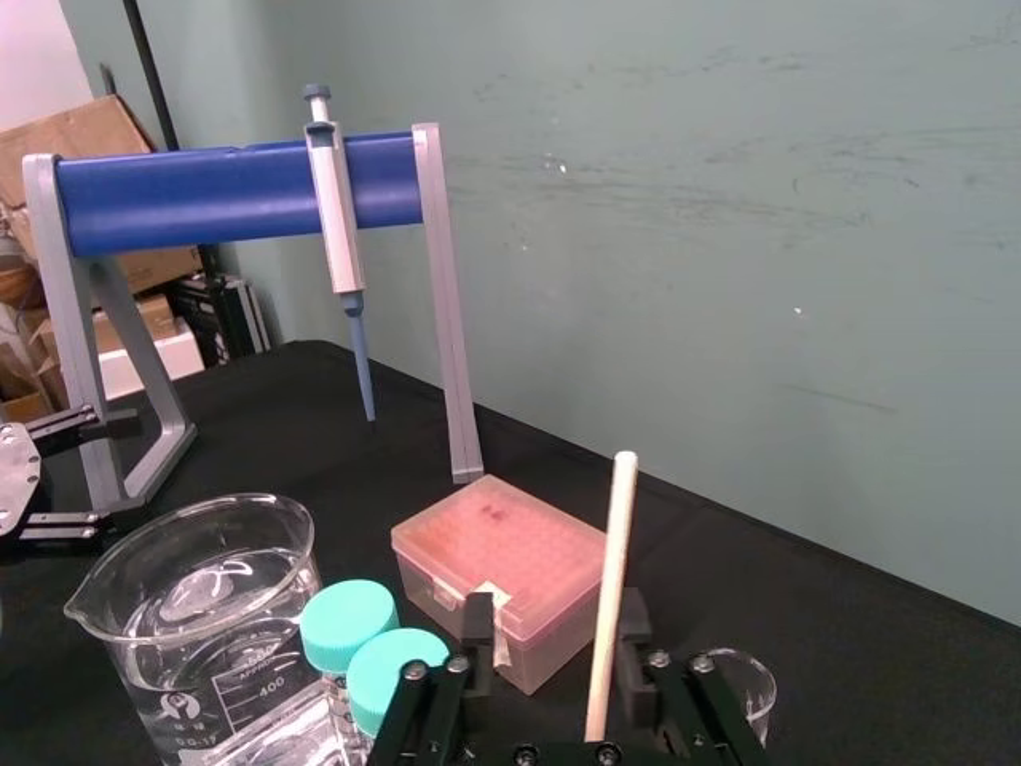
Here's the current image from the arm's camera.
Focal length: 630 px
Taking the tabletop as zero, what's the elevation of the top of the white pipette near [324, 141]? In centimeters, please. Roughly 27.9 centimetres.
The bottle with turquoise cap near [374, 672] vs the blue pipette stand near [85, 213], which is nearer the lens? The bottle with turquoise cap.
